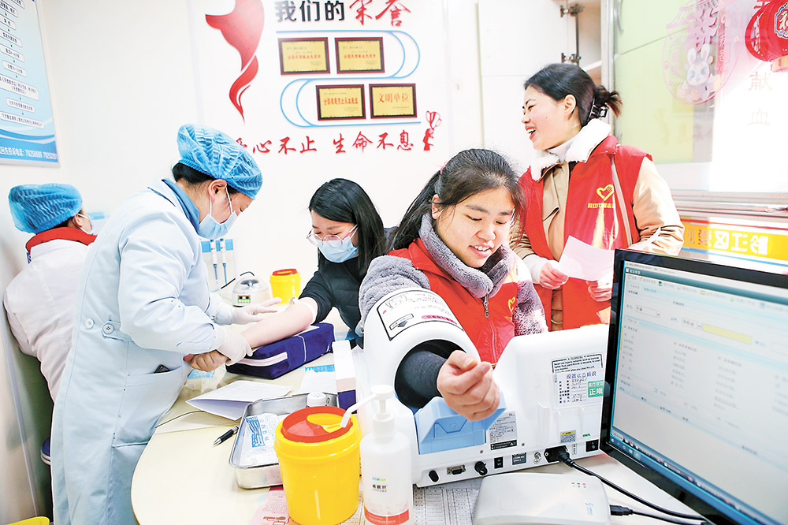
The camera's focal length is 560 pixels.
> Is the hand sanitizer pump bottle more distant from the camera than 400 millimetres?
Yes.
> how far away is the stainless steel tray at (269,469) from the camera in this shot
974 millimetres.
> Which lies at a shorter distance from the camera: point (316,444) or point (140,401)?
Point (316,444).
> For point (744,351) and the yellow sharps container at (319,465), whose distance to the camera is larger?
The yellow sharps container at (319,465).
